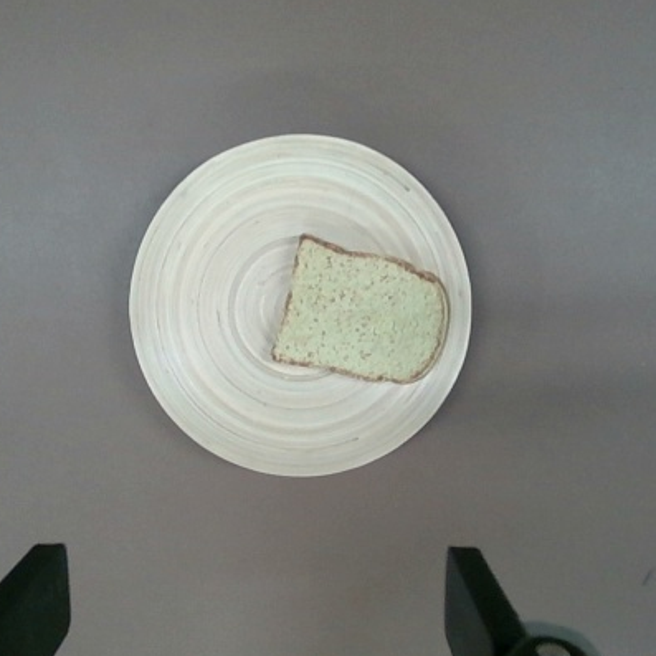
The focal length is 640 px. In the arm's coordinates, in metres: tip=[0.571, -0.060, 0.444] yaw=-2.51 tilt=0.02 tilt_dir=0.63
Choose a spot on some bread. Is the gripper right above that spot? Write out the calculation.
Bread: pixel (364, 318)
Spot straight below the gripper: (295, 367)
Error right in the image: about 0.062 m
Error up in the image: about 0.046 m
Image right, in the arm's axes = (cos(yaw), sin(yaw)) = (cos(-2.51), sin(-2.51)) = (-0.807, -0.590)
Image up, in the arm's axes = (-sin(yaw), cos(yaw)) = (0.590, -0.807)
Move = error right * image right + error up * image up = 0.062 * (-0.807, -0.590) + 0.046 * (0.590, -0.807) = (-0.023, -0.074) m
Goal = tip + move = (0.571, -0.060) + (-0.023, -0.074) = (0.548, -0.134) m
Length of the move = sqrt((-0.023)^2 + (-0.074)^2) = 0.077 m
Lined up (within 0.02 m)? 0.077 >= 0.02, so no
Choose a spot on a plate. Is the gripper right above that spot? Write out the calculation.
Plate: pixel (213, 265)
Spot straight below the gripper: (295, 367)
Error right in the image: about -0.072 m
Error up in the image: about 0.096 m
Image right, in the arm's axes = (cos(yaw), sin(yaw)) = (cos(-2.51), sin(-2.51)) = (-0.807, -0.590)
Image up, in the arm's axes = (-sin(yaw), cos(yaw)) = (0.590, -0.807)
Move = error right * image right + error up * image up = -0.072 * (-0.807, -0.590) + 0.096 * (0.590, -0.807) = (0.115, -0.035) m
Goal = tip + move = (0.571, -0.060) + (0.115, -0.035) = (0.686, -0.095) m
Length of the move = sqrt(0.115^2 + (-0.035)^2) = 0.120 m
Lined up (within 0.02 m)? 0.120 >= 0.02, so no
